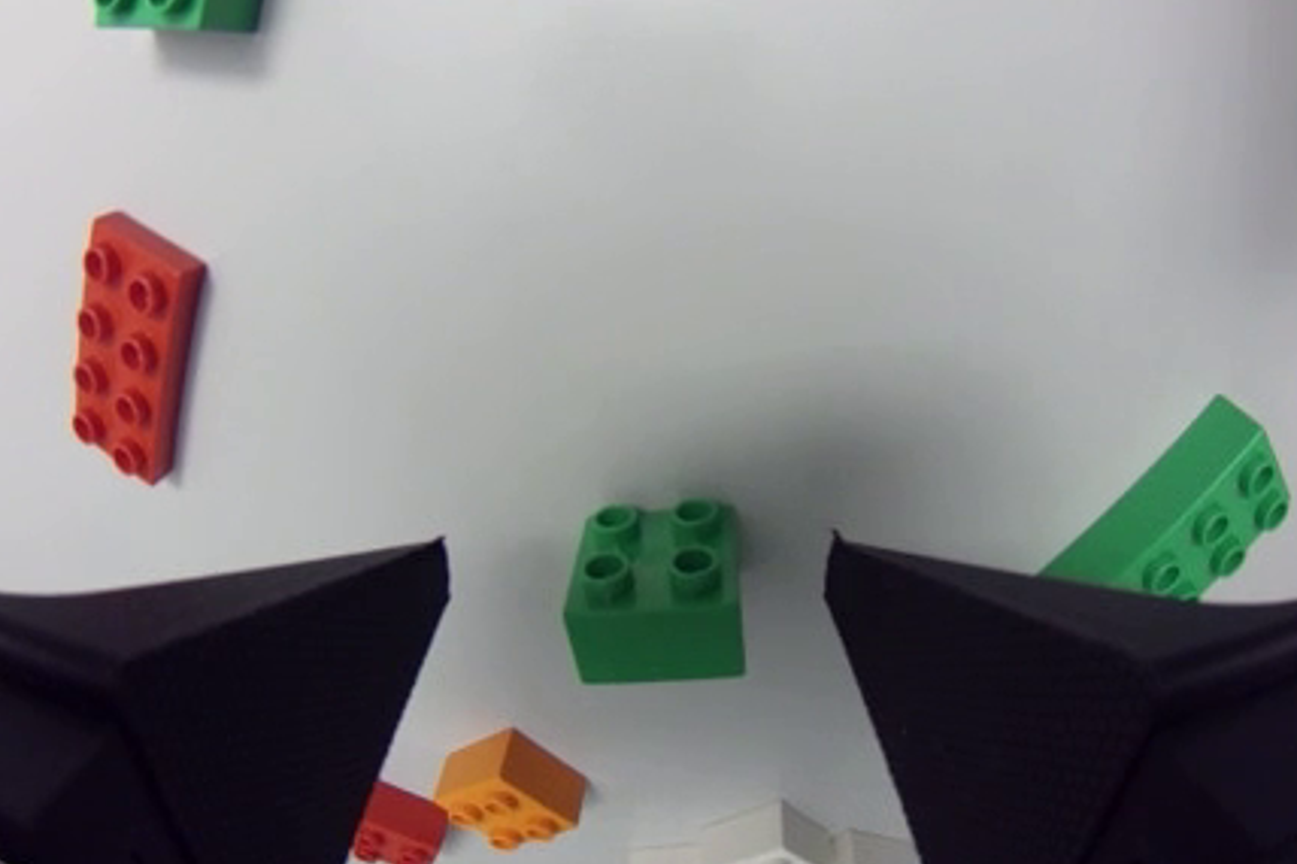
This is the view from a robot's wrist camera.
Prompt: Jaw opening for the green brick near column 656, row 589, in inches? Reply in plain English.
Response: The green brick near column 656, row 589 has a width of 1.2 inches.

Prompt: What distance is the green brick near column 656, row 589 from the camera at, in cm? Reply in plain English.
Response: The depth of the green brick near column 656, row 589 is 12.0 centimeters.

